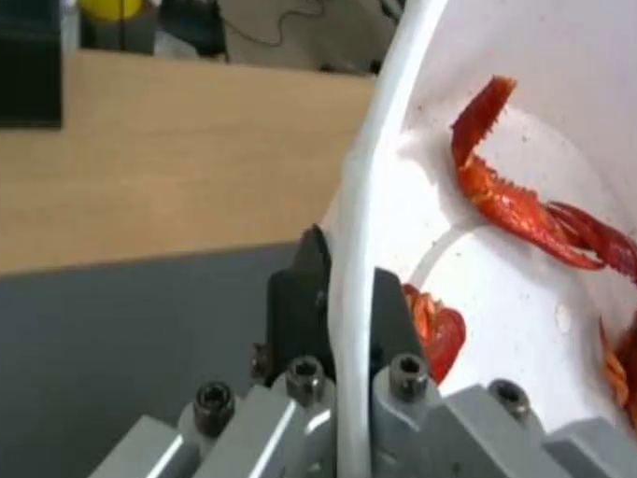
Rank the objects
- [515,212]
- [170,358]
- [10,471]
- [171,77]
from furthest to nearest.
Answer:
[171,77] → [170,358] → [10,471] → [515,212]

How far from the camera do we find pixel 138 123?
53.7 centimetres

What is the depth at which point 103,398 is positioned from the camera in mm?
361

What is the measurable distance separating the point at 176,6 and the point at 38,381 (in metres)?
1.750

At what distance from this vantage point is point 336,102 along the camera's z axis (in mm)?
741

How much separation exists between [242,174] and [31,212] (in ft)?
0.779

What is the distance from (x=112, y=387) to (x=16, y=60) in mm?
259

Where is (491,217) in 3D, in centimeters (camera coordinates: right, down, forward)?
(8.0, -0.8, 21.9)

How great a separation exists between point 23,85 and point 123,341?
0.226 metres

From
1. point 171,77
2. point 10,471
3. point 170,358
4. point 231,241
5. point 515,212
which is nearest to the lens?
point 515,212

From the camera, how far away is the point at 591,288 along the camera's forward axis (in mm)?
230

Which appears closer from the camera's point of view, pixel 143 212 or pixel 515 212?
pixel 515 212

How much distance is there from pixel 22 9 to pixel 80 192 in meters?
0.141

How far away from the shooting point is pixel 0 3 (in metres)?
0.416

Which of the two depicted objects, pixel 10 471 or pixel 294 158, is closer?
pixel 10 471

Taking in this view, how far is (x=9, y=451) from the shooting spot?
0.314 m

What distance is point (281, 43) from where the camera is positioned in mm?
2375

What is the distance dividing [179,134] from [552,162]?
437 mm

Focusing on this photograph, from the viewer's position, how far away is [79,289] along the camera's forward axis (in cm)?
40.0

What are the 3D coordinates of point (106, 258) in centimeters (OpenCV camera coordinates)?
(-20.6, 1.4, 42.8)

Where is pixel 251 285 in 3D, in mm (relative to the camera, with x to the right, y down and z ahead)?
(-72, 37, 483)

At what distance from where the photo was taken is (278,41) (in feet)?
7.752

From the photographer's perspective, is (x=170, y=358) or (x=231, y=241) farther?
(x=231, y=241)
